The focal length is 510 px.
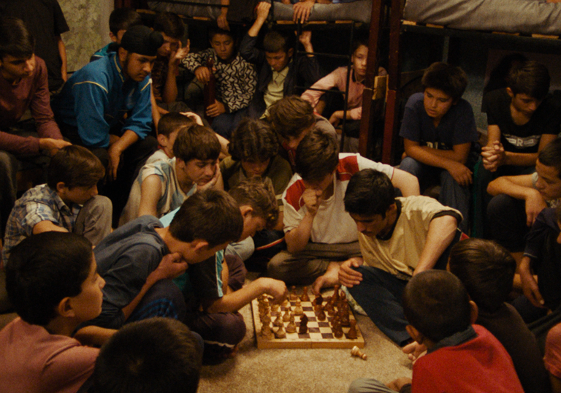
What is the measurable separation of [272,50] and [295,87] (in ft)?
1.24

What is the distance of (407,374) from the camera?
2.40 meters

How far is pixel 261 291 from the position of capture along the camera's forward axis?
96.5 inches

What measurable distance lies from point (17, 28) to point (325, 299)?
244 centimetres

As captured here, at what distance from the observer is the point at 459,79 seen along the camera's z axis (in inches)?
138

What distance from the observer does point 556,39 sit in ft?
10.8

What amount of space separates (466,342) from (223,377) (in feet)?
3.80

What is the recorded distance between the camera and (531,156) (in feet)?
11.3

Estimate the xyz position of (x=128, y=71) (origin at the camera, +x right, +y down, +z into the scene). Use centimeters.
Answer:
(-109, -90, 364)

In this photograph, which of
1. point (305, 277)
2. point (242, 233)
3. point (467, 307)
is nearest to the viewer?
point (467, 307)

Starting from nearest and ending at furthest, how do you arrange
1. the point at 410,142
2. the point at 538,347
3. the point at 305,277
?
the point at 538,347
the point at 305,277
the point at 410,142

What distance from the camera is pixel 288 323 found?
8.83ft

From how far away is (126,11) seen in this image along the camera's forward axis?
4.35 m

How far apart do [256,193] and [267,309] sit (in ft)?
2.19

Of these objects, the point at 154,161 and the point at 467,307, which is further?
the point at 154,161

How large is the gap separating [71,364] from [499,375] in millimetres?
1338

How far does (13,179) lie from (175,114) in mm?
1088

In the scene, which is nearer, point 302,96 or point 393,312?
point 393,312

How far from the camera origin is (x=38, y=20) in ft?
13.7

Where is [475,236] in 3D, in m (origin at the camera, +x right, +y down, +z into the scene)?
(1.39, 0.28, 3.60)

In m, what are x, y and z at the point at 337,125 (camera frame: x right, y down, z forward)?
(0.53, -0.65, 4.66)

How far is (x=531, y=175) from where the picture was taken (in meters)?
3.21

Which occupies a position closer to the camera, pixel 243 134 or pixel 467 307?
pixel 467 307
